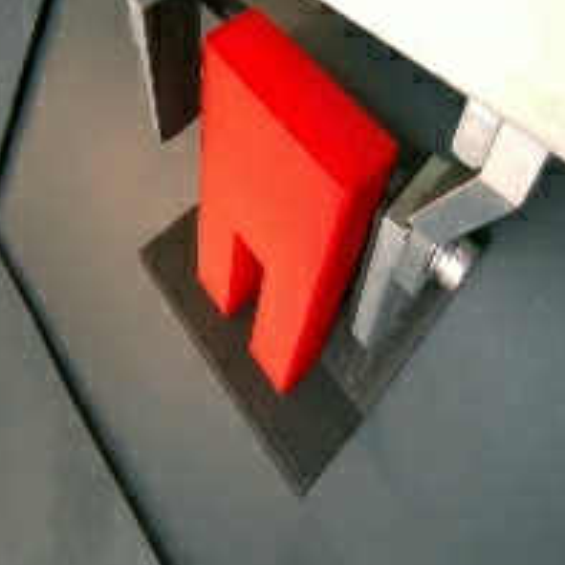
Relative to the surface at [107, 193], the surface at [21, 291] is further back by 5.0 centimetres.
In the depth comparison of the surface at [170, 12] and the surface at [540, 314], the closer one is the surface at [170, 12].
Going straight from the surface at [540, 314] to the surface at [153, 153] covers 20.6 centimetres.
Between the surface at [265, 354] and the surface at [153, 153], the nearer to the camera turns out to be the surface at [265, 354].
The surface at [259, 159] lies at roughly 14.3 centimetres from the camera.
A string stretched from the surface at [265, 354] to the surface at [21, 291] would measure 24.0 centimetres.
